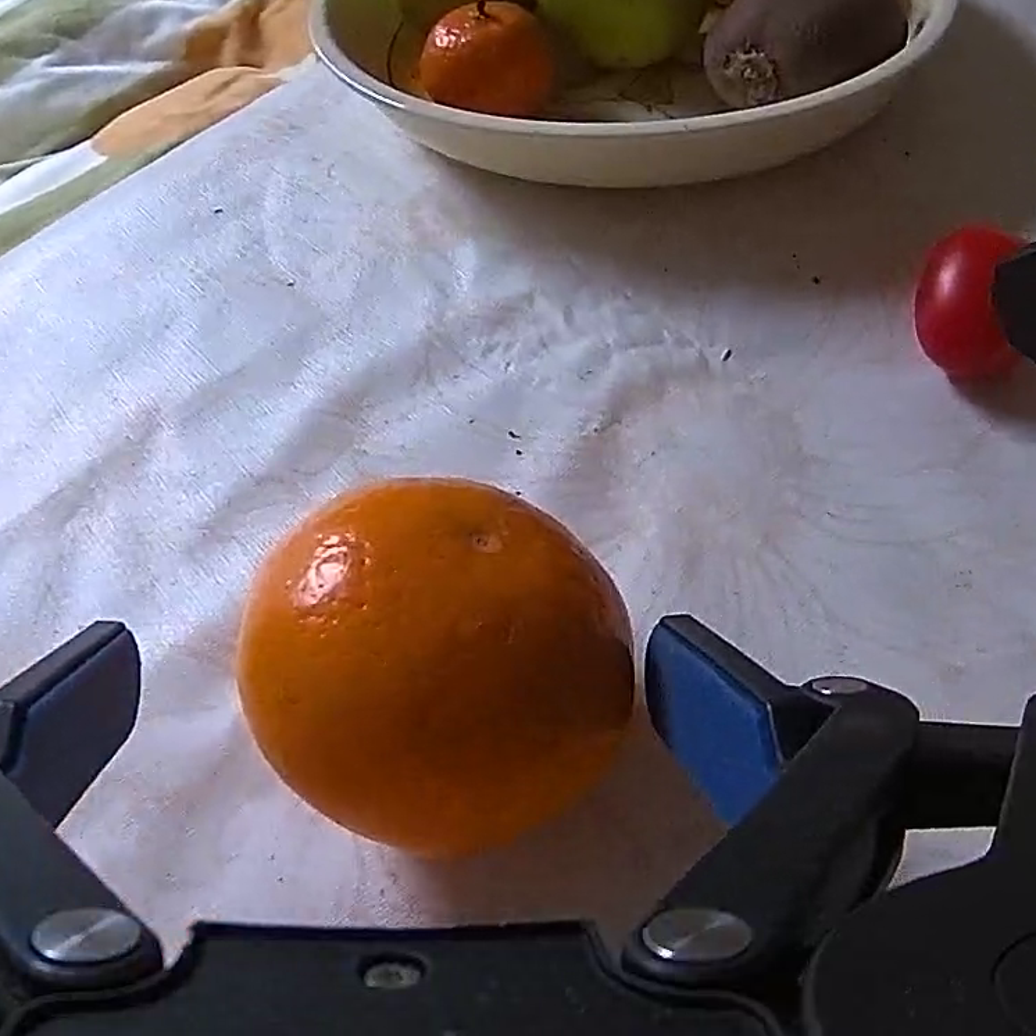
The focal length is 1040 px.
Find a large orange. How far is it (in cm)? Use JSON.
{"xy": [435, 652], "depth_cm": 12.8}
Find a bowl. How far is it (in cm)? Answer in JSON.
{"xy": [658, 125], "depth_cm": 22.7}
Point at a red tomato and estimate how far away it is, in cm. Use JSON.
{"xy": [960, 332], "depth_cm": 19.5}
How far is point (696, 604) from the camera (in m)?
0.186
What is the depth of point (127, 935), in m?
0.061
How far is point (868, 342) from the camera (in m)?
0.218
